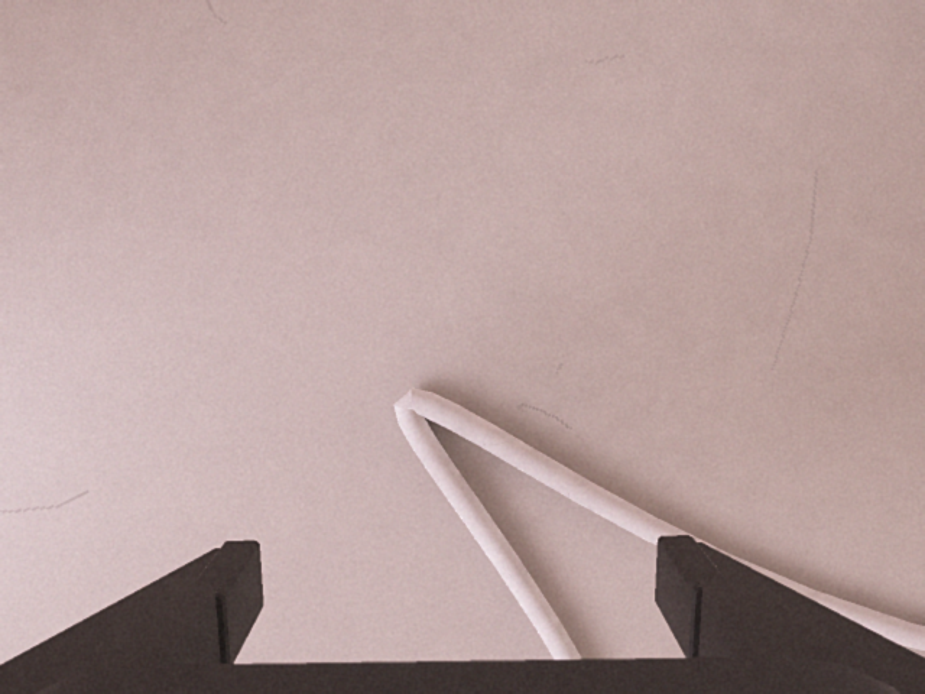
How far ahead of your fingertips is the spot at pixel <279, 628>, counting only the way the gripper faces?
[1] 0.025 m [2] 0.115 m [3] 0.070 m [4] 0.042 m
4
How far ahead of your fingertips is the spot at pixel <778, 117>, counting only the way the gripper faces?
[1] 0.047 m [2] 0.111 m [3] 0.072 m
1
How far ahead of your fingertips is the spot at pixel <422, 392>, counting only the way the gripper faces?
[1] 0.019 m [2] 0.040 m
2
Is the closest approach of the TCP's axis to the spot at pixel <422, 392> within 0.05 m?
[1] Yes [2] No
1
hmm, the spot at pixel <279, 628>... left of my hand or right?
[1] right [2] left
2
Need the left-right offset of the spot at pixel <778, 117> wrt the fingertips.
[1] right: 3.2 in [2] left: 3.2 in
1
